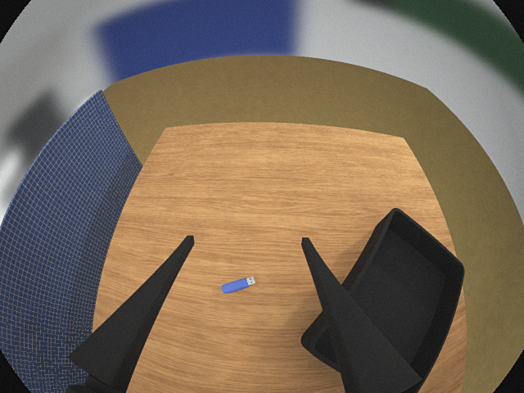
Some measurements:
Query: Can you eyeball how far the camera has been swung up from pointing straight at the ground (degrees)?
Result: 35
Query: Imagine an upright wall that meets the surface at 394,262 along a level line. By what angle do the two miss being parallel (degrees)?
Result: 90
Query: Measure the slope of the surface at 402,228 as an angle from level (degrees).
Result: 90
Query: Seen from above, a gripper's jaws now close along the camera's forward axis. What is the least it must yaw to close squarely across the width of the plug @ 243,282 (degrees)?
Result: 20
